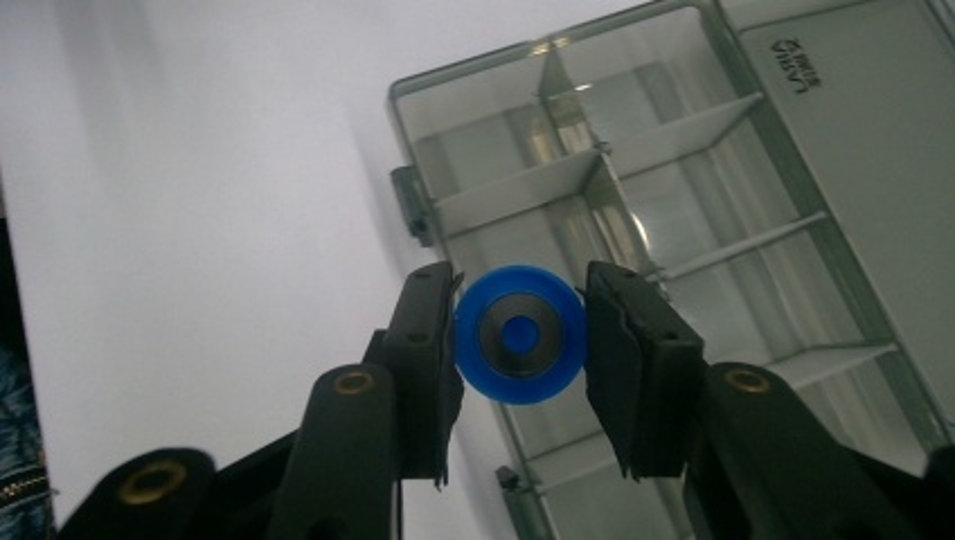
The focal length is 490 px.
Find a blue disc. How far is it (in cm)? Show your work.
Location: (519, 313)
Endpoints: (521, 266), (521, 403)
Apparent span = 403 − 266 = 137 px
True span ≈ 2.7 cm
Depth = focal length × true span / apparent span = 490 × 2.7 / 137 = 9.7 cm
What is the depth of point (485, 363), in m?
0.094
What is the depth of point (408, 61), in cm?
22.3
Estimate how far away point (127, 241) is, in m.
0.205
